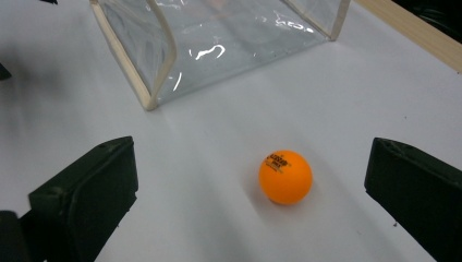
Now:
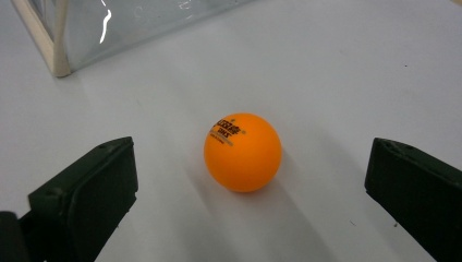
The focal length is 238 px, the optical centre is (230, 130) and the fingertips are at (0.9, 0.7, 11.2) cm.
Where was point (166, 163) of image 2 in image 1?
[227, 180]
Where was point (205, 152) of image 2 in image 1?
[260, 175]
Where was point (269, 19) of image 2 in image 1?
[300, 72]
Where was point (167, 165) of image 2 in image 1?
[228, 182]
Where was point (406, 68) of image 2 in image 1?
[406, 119]
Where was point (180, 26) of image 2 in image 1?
[233, 75]
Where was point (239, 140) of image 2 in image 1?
[287, 170]
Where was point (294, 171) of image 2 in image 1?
[320, 194]
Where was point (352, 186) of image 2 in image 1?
[361, 206]
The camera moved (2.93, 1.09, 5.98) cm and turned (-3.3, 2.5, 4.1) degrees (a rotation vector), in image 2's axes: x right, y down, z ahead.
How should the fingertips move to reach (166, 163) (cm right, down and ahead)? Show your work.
In image 1: (227, 180)
Lens distortion: small
Without the rotation = (227, 180) rotated by (3.3, -2.5, -4.1) degrees = (220, 166)
Parallax in x = 220 - 166 = 54 px
Pixels from centre = 220 - 230 = -10 px
Depth = (focal length * move right - pixels from centre * move ahead) / parallax = (238 * 2.93 - (-10) * 5.98) / 54 = (697.34 - (-59.8)) / 54 = 757.14 / 54 = 14.0 cm
Right of the camera = (x - centre x) * depth / focal length = (166 - 230) * 14.0 / 238 = -3.8 cm
Down from the camera = (y - centre y) * depth / focal length = (163 - 130) * 14.0 / 238 = 1.9 cm
From the fingertips = (right, down, depth) - fingertips = (-3.8, 1.9, 14.0) - (0.9, 0.7, 11.2) = (-4.7, 1.2, 2.8) cm
Is that point where the fingertips would close? no
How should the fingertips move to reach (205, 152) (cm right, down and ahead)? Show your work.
In image 1: (260, 175)
Lens distortion: small
Without the rotation = (260, 175) rotated by (3.3, -2.5, -4.1) degrees = (252, 159)
Parallax in x = 252 - 205 = 47 px
Pixels from centre = 252 - 230 = 22 px
Depth = (focal length * move right - pixels from centre * move ahead) / parallax = (238 * 2.93 - 22 * 5.98) / 47 = (697.34 - 131.56) / 47 = 565.78 / 47 = 12.0 cm
Right of the camera = (x - centre x) * depth / focal length = (205 - 230) * 12.0 / 238 = -1.3 cm
Down from the camera = (y - centre y) * depth / focal length = (152 - 130) * 12.0 / 238 = 1.1 cm
From the fingertips = (right, down, depth) - fingertips = (-1.3, 1.1, 12.0) - (0.9, 0.7, 11.2) = (-2.2, 0.4, 0.8) cm
Is that point where the fingertips would close? maybe
